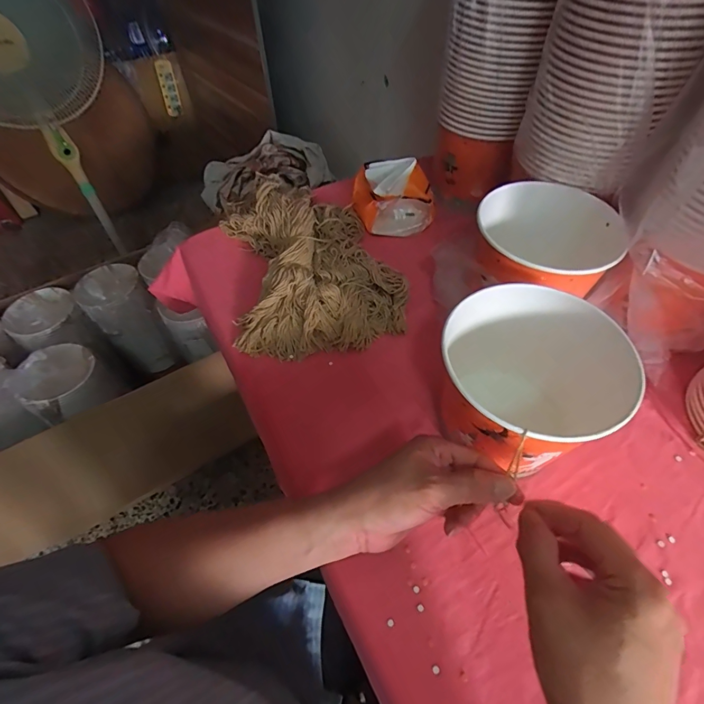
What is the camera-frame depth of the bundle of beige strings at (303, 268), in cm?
58.0
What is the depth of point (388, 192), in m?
0.60
